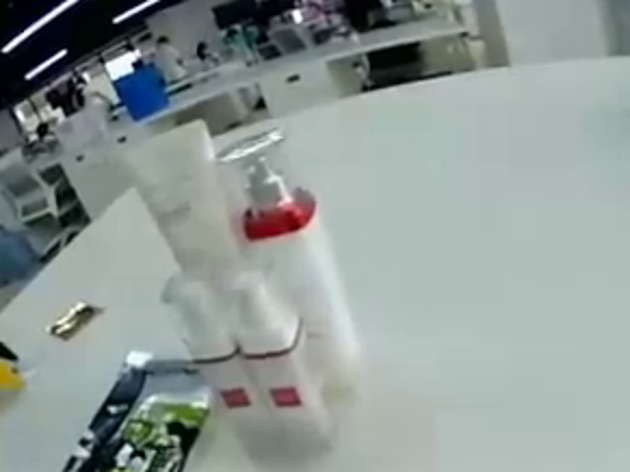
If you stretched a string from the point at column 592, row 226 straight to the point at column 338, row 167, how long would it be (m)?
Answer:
About 0.39 meters, straight-line.
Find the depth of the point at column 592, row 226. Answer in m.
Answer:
Somewhere near 0.36 meters.
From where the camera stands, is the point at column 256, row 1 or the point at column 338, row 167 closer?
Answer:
Pretty sure it's the point at column 338, row 167.
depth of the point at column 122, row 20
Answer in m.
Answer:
I'd say 4.81 meters.
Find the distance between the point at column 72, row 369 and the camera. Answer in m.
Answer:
0.40 meters or so.
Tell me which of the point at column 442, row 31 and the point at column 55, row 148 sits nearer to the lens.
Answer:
Pretty sure it's the point at column 442, row 31.
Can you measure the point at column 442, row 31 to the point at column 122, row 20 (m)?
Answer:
My estimate is 4.23 meters.
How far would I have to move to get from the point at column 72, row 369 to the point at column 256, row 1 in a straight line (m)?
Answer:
My estimate is 5.13 meters.
